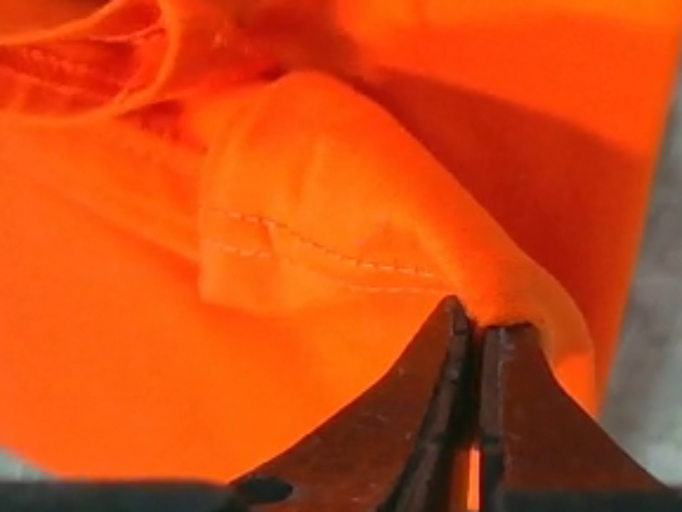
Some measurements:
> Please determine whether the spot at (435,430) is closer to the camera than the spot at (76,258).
yes
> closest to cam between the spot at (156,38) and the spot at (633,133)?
spot at (633,133)
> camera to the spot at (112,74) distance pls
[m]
0.213
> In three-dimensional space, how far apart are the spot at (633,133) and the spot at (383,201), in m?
0.054
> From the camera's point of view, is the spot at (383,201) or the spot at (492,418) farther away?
spot at (383,201)
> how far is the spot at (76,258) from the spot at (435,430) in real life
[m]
0.188
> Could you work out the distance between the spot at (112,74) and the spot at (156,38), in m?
0.015
